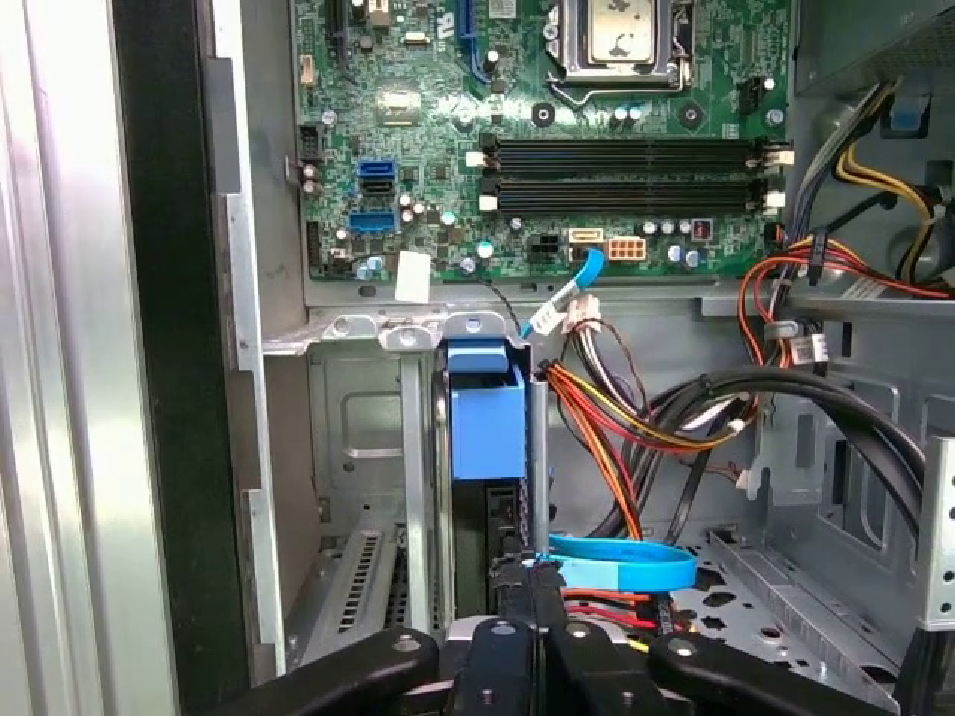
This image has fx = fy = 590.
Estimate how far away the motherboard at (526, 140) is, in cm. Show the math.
Physical size ~ 24.3 cm
Edge pixels: (299, 140), (784, 140)
Apparent size = 784 - 299 = 485 px
Depth = focal length * physical size / apparent size = 590 * 24.3 / 485 = 29.6 cm
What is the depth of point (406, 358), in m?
0.171
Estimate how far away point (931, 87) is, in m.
0.308
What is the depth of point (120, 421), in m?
0.148
